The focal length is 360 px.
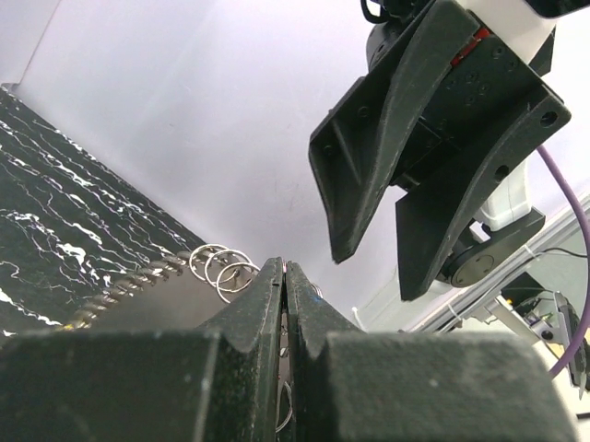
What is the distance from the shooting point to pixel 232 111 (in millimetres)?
718

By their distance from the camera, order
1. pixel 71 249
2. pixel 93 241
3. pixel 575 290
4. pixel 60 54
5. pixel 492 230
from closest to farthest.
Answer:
pixel 492 230, pixel 71 249, pixel 93 241, pixel 60 54, pixel 575 290

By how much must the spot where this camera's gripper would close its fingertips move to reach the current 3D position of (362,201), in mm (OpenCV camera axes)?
(37, -29, 21)

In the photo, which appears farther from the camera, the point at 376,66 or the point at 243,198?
the point at 243,198

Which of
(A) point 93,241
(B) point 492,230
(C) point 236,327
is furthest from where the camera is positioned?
(A) point 93,241

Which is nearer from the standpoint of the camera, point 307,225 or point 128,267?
point 128,267

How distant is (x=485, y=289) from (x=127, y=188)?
2.629 ft

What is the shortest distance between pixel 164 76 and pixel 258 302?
72.6 cm

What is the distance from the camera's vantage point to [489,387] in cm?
3.1

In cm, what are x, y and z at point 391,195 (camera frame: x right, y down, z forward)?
(21.8, -6.0, 76.2)

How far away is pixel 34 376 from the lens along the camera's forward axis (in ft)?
0.102

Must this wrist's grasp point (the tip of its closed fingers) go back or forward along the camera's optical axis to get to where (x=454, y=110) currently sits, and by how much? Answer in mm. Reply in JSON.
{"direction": "forward", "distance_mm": 42}

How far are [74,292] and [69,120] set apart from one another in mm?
459

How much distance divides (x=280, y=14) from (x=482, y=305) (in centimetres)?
74.1

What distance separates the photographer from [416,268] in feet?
0.605

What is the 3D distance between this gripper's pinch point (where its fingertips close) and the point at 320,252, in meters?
0.677

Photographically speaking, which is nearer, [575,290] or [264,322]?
[264,322]

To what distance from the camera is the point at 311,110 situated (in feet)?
2.309

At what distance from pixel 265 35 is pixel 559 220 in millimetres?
692

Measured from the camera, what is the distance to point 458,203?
0.600 feet

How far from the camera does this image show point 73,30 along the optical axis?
0.698m

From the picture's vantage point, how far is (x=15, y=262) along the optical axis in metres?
0.451

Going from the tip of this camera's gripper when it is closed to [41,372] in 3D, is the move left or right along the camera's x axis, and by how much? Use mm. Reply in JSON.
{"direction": "left", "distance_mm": 20}

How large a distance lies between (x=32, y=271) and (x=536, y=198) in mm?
897

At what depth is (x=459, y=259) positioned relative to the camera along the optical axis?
1.389 feet

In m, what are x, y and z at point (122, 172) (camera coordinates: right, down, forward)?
(-0.356, -0.110, 0.769)

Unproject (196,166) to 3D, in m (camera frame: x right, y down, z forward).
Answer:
(-0.194, -0.122, 0.765)
